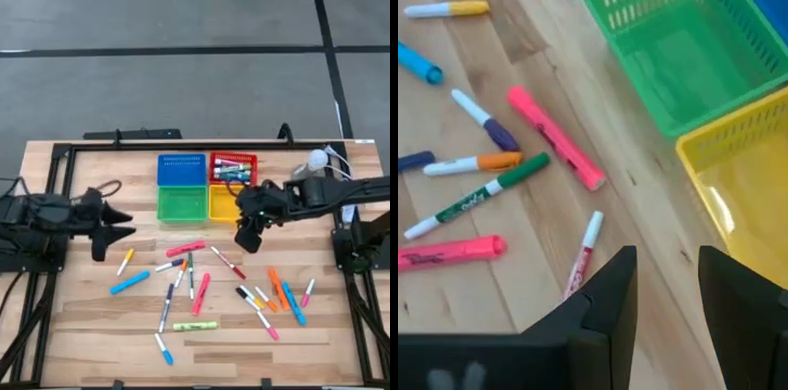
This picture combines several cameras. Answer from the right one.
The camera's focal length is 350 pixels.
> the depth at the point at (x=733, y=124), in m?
0.24
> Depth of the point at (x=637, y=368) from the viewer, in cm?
26
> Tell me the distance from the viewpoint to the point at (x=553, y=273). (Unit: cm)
29
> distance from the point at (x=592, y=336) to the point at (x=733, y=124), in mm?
225
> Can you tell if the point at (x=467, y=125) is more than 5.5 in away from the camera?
yep
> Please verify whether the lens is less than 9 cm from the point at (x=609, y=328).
yep
